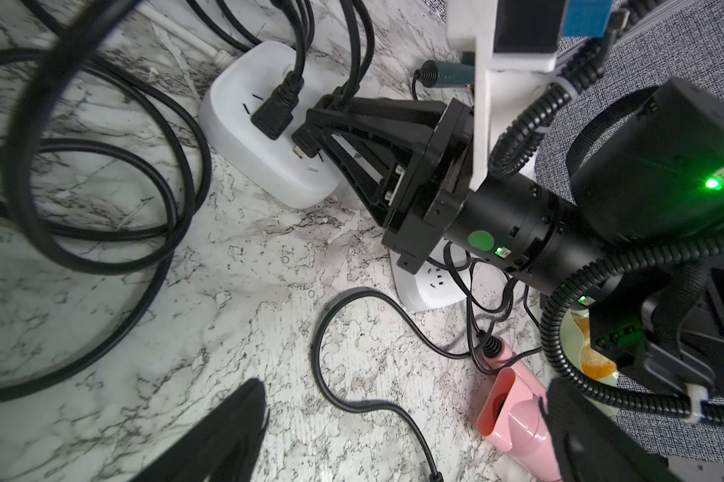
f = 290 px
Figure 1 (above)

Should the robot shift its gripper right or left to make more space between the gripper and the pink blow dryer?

left

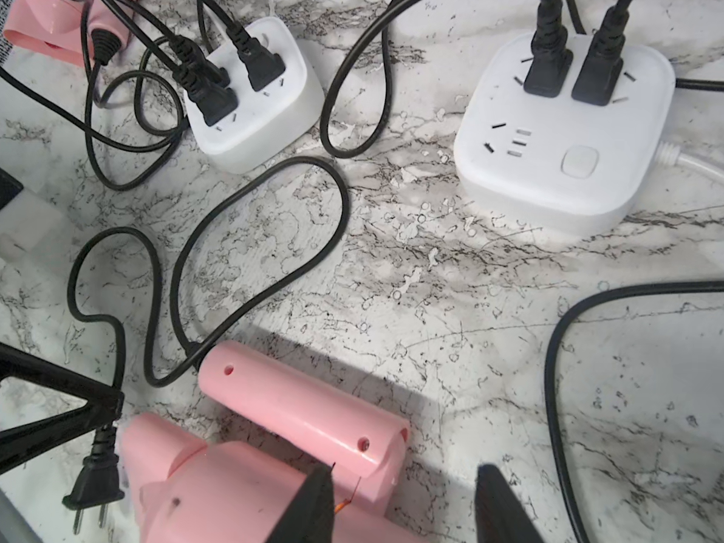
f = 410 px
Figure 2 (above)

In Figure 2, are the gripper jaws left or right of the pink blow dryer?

right

